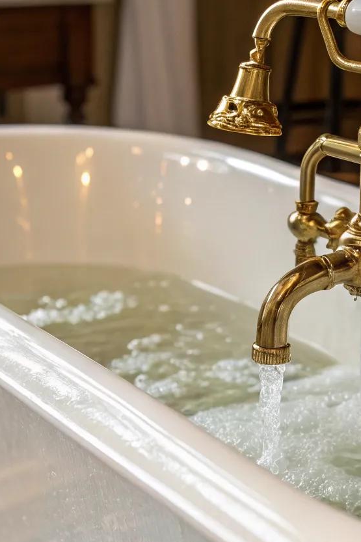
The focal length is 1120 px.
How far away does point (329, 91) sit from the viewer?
3467mm

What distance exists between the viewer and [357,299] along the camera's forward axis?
1473 mm

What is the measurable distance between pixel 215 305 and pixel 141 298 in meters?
0.12

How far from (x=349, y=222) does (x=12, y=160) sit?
36.9 inches

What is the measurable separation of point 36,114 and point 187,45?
528 millimetres

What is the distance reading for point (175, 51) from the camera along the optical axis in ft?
10.7

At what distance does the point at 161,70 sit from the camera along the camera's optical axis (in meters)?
3.22

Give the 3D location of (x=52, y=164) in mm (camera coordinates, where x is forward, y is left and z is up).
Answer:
(1950, 221, 183)

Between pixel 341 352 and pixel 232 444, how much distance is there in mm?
367

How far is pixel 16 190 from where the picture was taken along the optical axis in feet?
6.35

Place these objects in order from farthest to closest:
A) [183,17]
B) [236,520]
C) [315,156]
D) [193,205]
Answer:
[183,17], [193,205], [315,156], [236,520]

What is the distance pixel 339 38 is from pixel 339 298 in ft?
8.13

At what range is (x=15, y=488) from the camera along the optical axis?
3.71 ft

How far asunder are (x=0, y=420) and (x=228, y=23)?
104 inches

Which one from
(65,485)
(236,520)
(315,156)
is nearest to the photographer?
(236,520)

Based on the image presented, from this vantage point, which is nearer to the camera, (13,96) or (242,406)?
(242,406)

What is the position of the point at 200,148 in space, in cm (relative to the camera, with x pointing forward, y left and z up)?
(184, -3, 20)

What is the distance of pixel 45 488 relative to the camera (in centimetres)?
105

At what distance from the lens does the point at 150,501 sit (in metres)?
0.86

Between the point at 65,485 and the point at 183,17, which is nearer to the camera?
the point at 65,485

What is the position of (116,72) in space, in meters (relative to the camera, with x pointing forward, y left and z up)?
(3.24, 0.18, 0.57)

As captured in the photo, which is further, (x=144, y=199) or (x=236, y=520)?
(x=144, y=199)

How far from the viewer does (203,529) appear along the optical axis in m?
0.73
